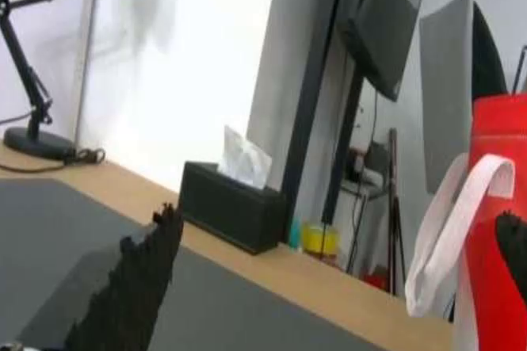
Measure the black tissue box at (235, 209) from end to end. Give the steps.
Actual size ≈ 23.4 cm
Edges: (181, 186), (282, 230)
Apparent size = √((282 - 181)² + (230 - 186)²) = 110 px
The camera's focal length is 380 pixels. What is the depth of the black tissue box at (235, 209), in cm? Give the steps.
Depth = focal length · actual size / apparent size = 380 · 23.4 / 110 = 80.8 cm
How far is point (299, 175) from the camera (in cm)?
113.0
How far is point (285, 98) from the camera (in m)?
1.115
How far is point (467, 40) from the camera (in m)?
1.550
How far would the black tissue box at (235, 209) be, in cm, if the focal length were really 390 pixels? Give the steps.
Depth = focal length · actual size / apparent size = 390 · 23.4 / 110 = 83.0 cm
